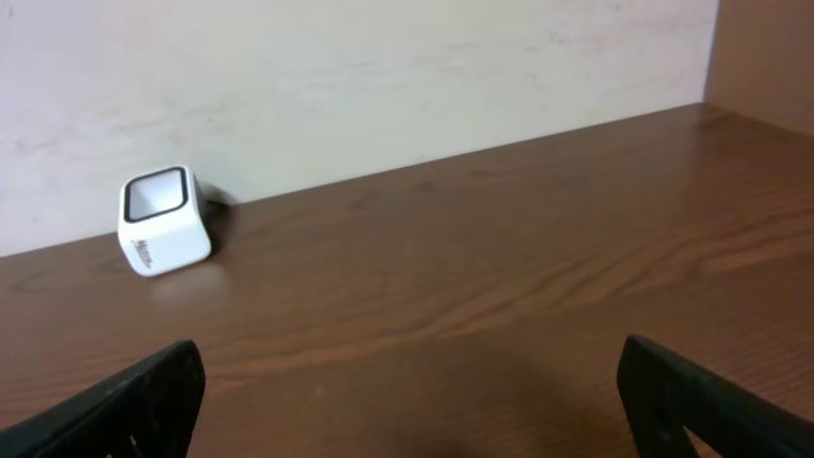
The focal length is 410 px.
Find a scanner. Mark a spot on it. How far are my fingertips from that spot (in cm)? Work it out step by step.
Where the fingertips would meet: at (402, 379), depth ≈ 9.5 cm
Scanner: at (163, 220), depth ≈ 44.3 cm
Ahead = object depth − fingertip depth = 44.3 − 9.5 = 34.8 cm
Right of the fingertips ≈ -25.9 cm
Down from the fingertips ≈ -4.2 cm
Total distance = √(ahead² + right² + down²) = √(34.8² + (-25.9)² + (-4.2)²) = 43.6 cm
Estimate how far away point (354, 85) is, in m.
0.527
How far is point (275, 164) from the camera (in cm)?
56.8
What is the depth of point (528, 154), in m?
0.554
